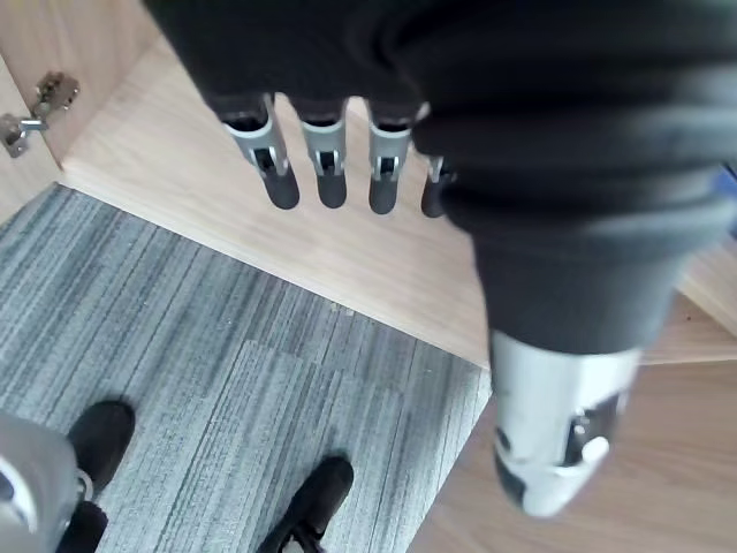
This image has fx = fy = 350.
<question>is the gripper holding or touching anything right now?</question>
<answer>No, the robot fingers look empty and don't appear to be gripping anything.</answer>
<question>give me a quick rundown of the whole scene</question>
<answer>A robot hand with black and silver fingers is over a light wood cabinet with an open door. Below it is a grey striped carpet, with black shoes or feet visible near the bottom. A bit of something blue shows at the right edge.</answer>
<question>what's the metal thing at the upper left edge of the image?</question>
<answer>a cabinet door hinge</answer>
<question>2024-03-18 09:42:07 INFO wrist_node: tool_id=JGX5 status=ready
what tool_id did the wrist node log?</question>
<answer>JGX5</answer>
<question>Which is farther away in this picture, the point at (317,418) or the point at (7,118)?</question>
<answer>the point at (317,418)</answer>
<question>From this vantage point, how far off is the point at (91,212)?</question>
<answer>19.4 inches</answer>
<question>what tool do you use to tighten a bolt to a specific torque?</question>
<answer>a torque wrench</answer>
<question>From where this photo was taken, how far away is the grey striped carpet at (232,393)?</question>
<answer>20.8 inches</answer>
